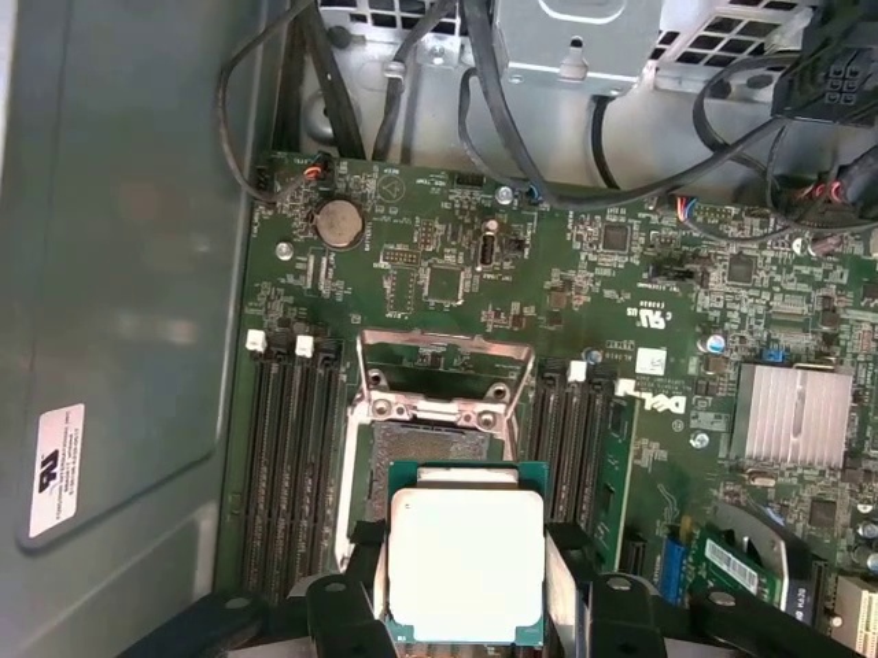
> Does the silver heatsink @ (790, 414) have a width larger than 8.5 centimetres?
No
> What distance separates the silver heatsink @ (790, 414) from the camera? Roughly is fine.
Roughly 23 centimetres
